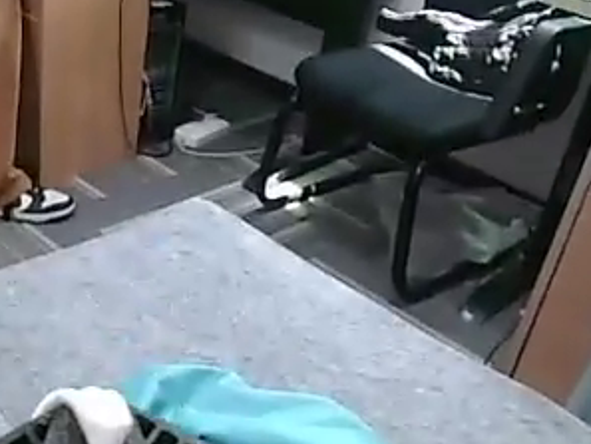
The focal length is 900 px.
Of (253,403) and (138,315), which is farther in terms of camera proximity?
(138,315)

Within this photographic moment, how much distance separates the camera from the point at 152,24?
236.7 centimetres

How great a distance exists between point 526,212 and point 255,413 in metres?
1.986

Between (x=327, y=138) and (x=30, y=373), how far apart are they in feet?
6.177

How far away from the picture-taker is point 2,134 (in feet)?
6.464

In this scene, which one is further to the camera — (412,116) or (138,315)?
(412,116)

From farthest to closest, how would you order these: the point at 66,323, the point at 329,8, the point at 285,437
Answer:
the point at 329,8 > the point at 66,323 > the point at 285,437

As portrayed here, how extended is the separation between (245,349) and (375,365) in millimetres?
88

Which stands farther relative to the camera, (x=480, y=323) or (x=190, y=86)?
(x=190, y=86)

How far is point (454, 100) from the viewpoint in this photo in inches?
75.73

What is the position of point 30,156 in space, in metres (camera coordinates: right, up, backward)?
(-0.640, 0.163, -2.149)

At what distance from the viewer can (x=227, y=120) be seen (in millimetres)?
2649

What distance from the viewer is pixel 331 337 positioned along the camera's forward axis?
2.114ft

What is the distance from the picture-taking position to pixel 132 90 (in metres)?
2.318

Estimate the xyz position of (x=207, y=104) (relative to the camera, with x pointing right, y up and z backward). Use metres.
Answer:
(-0.259, 0.351, -2.715)

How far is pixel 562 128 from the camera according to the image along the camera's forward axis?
2303 millimetres

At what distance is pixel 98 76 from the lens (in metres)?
2.193

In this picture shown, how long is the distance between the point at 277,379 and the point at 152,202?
1655 millimetres

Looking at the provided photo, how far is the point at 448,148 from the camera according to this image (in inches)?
72.58

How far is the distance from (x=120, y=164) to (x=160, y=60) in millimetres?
316

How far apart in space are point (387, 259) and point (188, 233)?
1395 millimetres

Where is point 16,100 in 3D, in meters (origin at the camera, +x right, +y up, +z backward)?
(-0.630, 0.280, -2.011)

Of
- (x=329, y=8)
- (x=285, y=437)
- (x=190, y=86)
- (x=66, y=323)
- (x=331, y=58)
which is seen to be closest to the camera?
(x=285, y=437)
